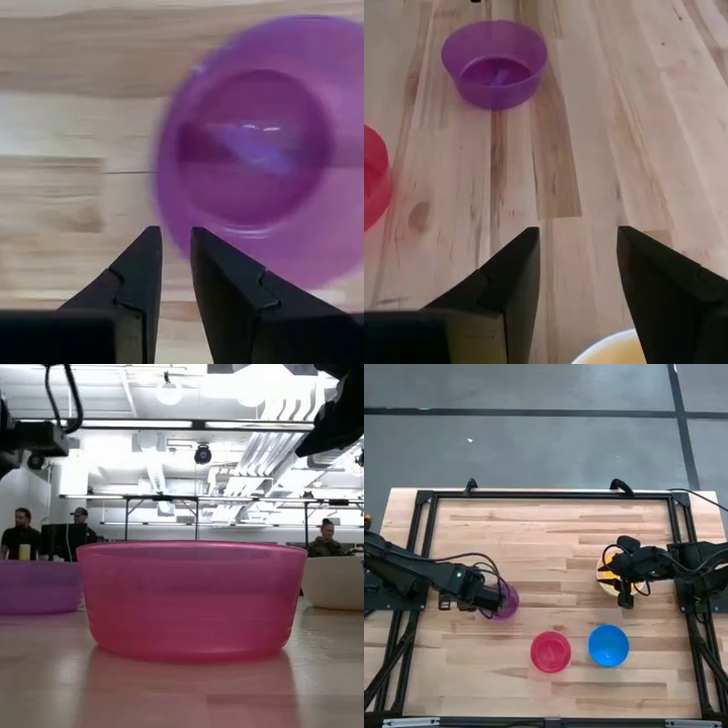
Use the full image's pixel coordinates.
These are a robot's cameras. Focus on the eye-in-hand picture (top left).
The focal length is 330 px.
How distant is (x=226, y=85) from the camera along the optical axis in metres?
0.18

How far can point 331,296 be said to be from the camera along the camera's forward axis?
0.23m

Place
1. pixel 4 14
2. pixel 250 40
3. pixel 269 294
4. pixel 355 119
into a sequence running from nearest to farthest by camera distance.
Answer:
pixel 269 294 < pixel 4 14 < pixel 250 40 < pixel 355 119

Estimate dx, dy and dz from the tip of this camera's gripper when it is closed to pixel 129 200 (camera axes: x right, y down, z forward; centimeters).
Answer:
(-2.8, -0.9, 7.7)

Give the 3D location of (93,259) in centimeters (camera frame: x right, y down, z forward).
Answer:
(-5.4, 4.7, 19.4)

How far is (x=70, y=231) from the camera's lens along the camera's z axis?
18.7 centimetres

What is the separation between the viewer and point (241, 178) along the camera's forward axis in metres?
0.19

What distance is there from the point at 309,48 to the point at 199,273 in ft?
0.47

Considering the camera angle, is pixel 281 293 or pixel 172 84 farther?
pixel 172 84

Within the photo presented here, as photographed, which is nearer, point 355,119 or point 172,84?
point 172,84

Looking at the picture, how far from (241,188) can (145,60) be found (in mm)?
89

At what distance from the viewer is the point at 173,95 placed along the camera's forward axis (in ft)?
0.57

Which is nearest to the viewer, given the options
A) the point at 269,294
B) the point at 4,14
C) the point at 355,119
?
the point at 269,294

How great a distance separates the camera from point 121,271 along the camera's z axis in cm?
6.9

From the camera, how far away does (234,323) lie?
6.5cm

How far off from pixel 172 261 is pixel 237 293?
144 mm

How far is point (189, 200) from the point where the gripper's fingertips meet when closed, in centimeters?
8.2

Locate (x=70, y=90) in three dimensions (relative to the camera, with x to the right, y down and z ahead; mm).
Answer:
(-58, -47, 164)

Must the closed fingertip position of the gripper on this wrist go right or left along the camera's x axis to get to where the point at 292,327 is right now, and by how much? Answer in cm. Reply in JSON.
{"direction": "right", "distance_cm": 1.8}

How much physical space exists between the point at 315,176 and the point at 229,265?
0.472 ft

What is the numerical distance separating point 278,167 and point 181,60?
0.08 m

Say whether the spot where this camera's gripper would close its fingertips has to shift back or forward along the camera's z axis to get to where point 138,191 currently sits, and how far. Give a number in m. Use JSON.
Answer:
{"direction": "forward", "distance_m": 0.076}

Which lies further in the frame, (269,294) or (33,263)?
(33,263)

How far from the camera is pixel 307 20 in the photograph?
17.4 cm

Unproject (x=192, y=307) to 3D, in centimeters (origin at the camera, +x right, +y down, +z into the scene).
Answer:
(0.6, 8.3, 21.7)

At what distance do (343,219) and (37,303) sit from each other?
19.8 cm

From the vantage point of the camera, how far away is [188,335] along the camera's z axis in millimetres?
223
